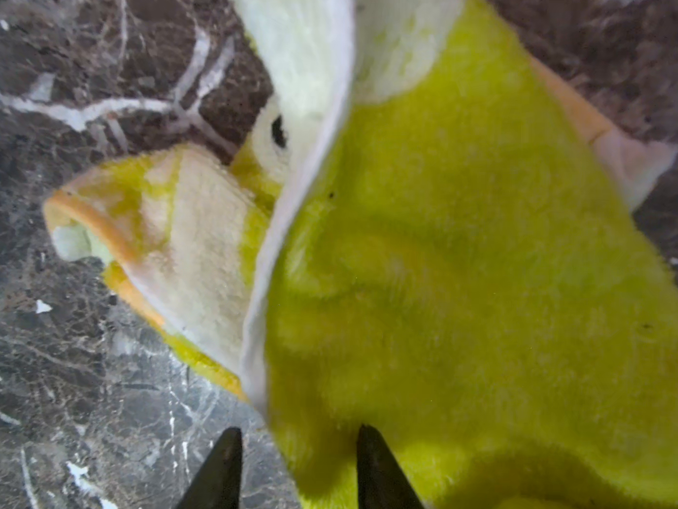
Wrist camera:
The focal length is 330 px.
So how far away from us is the spot at pixel (543, 438) in this picture? Tell me briefly.
Approximately 0.100m.

Checking: how far is the spot at pixel (140, 211) from my camera right now? Tell me briefly.
Looks like 0.080m.

I'd like the distance from the camera to the spot at pixel (223, 117). Tell me briefly.
About 0.104m.

